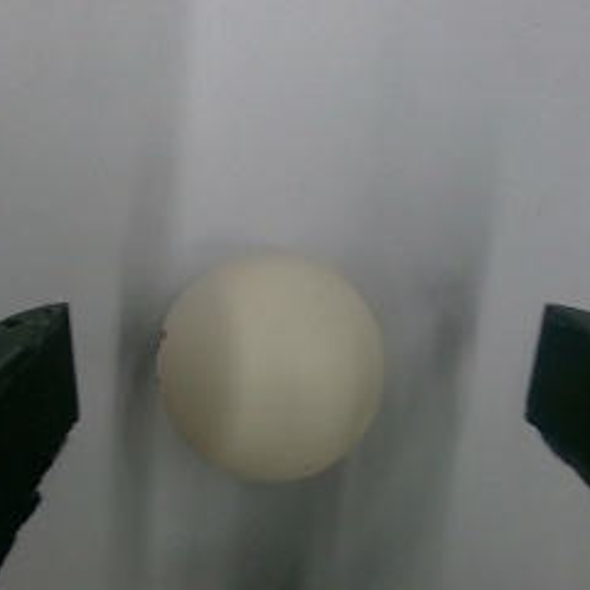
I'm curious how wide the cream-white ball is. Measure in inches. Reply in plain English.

Maybe 1.5 inches.

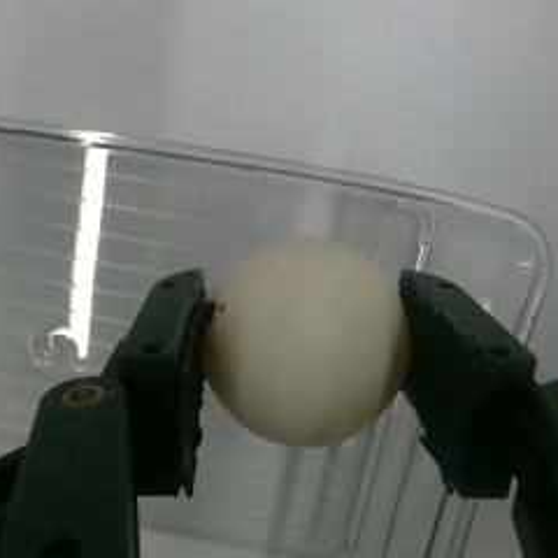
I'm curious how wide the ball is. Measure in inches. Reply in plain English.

Maybe 1.3 inches.

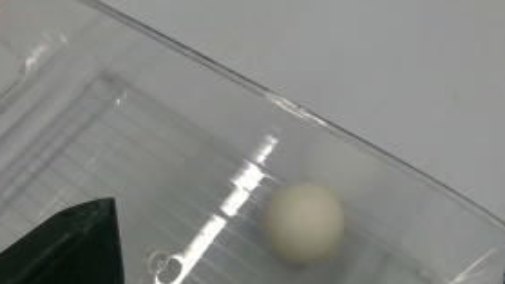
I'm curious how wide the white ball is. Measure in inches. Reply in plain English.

Maybe 1.6 inches.

